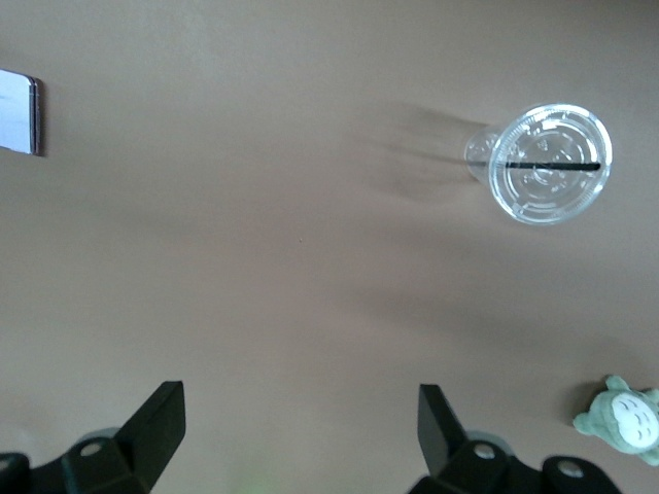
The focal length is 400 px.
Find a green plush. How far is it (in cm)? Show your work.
Location: (623, 414)
Opposite edges: (614, 447), (639, 391)
Size in pixels = √((639 − 614)² + (447 − 391)²) = 61 px
Actual size ≈ 8.0 cm
Depth = focal length × actual size / size in pixels = 400 × 8.0 / 61 = 52.5 cm
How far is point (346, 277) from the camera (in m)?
0.51
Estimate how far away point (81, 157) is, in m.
0.47
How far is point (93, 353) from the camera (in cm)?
55.8
